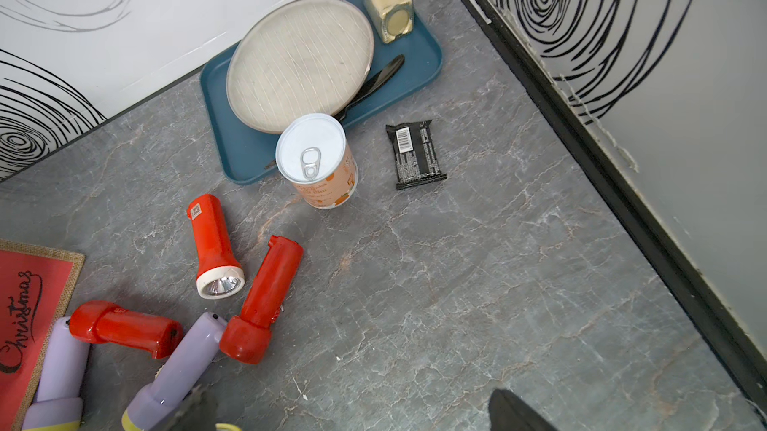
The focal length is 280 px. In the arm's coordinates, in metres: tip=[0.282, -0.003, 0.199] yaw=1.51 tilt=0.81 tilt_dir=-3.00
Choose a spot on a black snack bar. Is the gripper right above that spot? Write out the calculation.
Black snack bar: at (415, 154)
Going straight down, the gripper lands at: (396, 367)
Gap right in the picture ≈ 0.031 m
Gap up in the picture ≈ 0.203 m
Picture right, in the arm's axes = (cos(yaw), sin(yaw)) = (cos(1.51), sin(1.51)) = (0.061, 0.998)
Picture up, in the arm's axes = (-sin(yaw), cos(yaw)) = (-0.998, 0.061)
Move = gap right × picture right + gap up × picture up = 0.031 × (0.061, 0.998) + 0.203 × (-0.998, 0.061) = (-0.201, 0.043) m
Target = tip + move = (0.282, -0.003) + (-0.201, 0.043) = (0.081, 0.040) m
Distance to move = √((-0.201)² + 0.043²) = 0.206 m
Lined up (within 0.02 m)? 0.206 ≥ 0.02, so no
